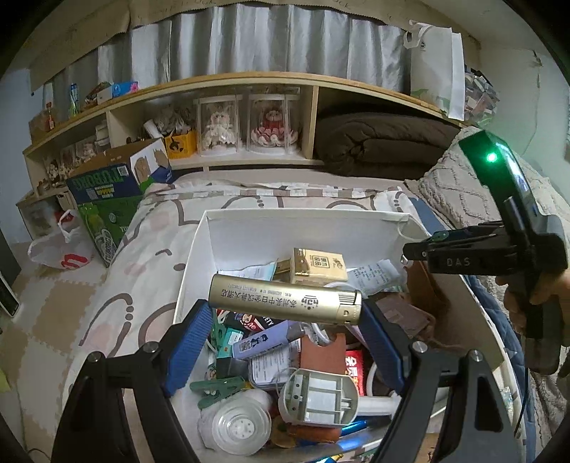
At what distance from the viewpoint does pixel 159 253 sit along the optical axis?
34.2cm

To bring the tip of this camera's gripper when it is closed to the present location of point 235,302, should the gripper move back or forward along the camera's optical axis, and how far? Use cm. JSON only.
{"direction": "back", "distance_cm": 2.3}

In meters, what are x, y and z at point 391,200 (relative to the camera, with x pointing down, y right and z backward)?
(-0.112, 0.275, -0.503)

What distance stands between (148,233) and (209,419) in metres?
0.359

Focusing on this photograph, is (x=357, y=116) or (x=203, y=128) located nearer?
(x=357, y=116)

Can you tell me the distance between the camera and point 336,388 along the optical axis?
5.89 inches

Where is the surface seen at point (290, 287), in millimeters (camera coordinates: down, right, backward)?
(22, 4, -110)

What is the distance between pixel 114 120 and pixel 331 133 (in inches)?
28.91

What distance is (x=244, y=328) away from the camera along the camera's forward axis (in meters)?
0.222

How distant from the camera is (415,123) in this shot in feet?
1.731

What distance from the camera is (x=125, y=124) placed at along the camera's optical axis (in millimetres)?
557

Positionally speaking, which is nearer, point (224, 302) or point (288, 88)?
point (224, 302)

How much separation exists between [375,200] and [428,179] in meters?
0.280

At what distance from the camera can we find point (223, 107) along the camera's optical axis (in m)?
0.602

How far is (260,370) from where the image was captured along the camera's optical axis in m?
0.190

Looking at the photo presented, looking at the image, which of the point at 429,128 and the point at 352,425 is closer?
the point at 352,425

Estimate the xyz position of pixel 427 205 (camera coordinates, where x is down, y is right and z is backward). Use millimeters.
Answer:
(-121, 451, -570)

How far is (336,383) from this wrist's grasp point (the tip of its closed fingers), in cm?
9.6

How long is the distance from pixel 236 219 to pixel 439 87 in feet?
2.780

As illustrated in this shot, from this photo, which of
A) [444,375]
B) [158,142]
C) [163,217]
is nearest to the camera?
[444,375]

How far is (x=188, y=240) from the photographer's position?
0.374 meters

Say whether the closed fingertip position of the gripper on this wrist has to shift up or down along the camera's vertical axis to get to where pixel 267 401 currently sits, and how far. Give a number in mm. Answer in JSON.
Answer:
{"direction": "down", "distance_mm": 104}

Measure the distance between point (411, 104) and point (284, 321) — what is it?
0.760 m

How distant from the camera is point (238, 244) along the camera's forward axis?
0.980 feet

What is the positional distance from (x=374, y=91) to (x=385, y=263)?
55.5 centimetres

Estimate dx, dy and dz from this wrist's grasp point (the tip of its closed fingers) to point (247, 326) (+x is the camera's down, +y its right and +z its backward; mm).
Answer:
(53, -39, -91)

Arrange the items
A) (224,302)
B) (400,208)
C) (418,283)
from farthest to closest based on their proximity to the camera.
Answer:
(400,208), (418,283), (224,302)
